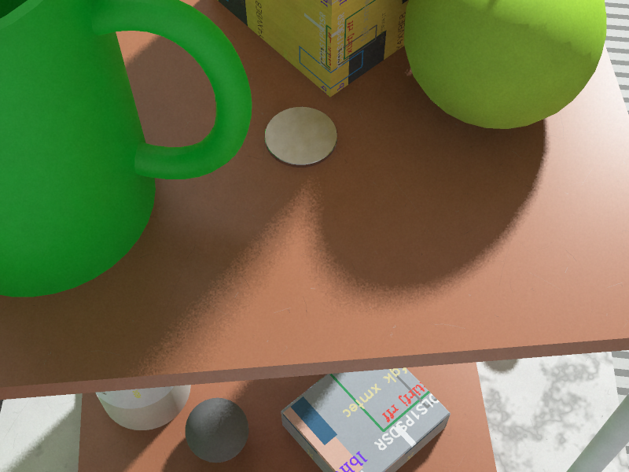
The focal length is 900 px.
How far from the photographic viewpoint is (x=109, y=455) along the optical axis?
577mm

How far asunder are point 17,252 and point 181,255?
52 millimetres

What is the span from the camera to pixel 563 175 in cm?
30.6

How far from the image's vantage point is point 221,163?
26.8cm

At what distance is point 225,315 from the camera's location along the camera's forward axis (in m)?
0.279

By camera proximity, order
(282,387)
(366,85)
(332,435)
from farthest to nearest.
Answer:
1. (282,387)
2. (332,435)
3. (366,85)

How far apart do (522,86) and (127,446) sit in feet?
1.310

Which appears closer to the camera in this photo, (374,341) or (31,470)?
(374,341)

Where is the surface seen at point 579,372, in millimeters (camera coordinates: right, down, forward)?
(181, 93, 615)

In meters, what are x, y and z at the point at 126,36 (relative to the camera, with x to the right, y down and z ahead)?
(-0.071, -0.075, 0.340)

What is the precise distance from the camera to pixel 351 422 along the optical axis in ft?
1.835

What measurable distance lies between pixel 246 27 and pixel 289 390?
316 millimetres

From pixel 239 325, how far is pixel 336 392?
304mm

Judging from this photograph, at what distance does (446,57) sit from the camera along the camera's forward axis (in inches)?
10.98

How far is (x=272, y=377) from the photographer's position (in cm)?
27.7

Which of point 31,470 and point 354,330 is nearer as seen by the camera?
point 354,330

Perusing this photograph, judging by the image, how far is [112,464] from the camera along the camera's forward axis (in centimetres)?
57.4
